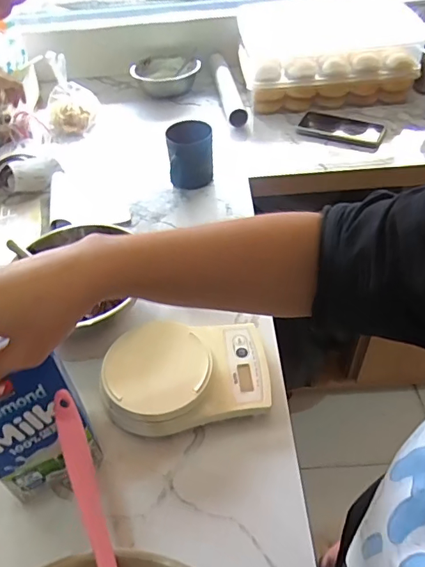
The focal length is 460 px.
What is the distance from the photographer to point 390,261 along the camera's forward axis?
291 millimetres

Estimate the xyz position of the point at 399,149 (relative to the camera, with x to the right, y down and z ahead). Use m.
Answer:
(0.396, -0.283, 0.992)

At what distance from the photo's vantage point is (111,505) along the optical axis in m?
0.456

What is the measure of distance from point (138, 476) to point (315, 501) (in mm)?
950

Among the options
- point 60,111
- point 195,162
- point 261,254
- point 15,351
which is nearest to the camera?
point 15,351

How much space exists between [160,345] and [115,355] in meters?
0.052

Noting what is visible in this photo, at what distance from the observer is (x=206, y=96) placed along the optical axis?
105.0 cm

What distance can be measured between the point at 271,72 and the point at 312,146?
6.74 inches

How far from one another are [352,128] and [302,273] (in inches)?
28.79

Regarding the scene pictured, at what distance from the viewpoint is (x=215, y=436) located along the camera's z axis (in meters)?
0.500

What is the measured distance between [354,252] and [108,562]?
0.289m

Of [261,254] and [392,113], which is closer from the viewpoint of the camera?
[261,254]

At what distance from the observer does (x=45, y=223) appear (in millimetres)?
774

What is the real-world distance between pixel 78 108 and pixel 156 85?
193 mm

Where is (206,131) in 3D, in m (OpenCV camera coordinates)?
(-0.010, -0.256, 0.780)

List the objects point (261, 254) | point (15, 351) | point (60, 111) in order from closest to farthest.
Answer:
point (15, 351), point (261, 254), point (60, 111)

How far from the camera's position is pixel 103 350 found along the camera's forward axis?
0.580 m

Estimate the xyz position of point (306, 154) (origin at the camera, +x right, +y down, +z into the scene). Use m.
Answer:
(0.197, -0.271, 0.979)

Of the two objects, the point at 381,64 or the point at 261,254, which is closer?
the point at 261,254

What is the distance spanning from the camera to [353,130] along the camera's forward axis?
991 millimetres

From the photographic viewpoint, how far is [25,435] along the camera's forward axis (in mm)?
393

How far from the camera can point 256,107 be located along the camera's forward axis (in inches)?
39.41
